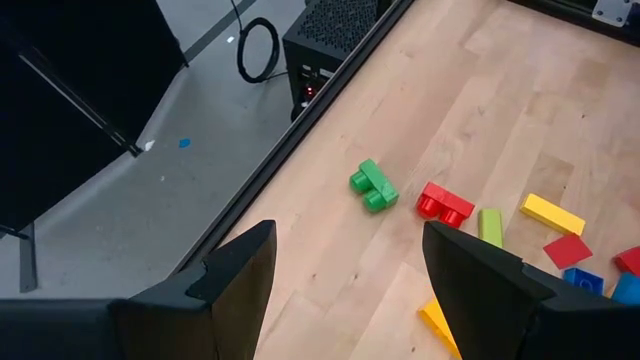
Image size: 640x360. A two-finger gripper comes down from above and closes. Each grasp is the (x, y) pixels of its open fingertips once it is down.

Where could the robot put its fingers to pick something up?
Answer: [[353, 204], [387, 175]]

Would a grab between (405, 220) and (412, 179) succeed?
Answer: No

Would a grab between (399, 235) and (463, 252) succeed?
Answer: No

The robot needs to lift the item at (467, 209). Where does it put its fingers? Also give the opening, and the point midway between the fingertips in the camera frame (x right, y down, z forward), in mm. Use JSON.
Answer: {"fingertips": [[409, 202], [472, 224]], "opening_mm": 83, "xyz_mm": [153, 39, 422]}

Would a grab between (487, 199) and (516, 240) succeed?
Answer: No

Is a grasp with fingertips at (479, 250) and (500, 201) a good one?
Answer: Yes

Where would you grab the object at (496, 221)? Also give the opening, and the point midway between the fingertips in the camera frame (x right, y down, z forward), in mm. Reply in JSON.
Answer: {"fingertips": [[485, 256], [491, 196]], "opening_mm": 82, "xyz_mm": [215, 54, 418]}

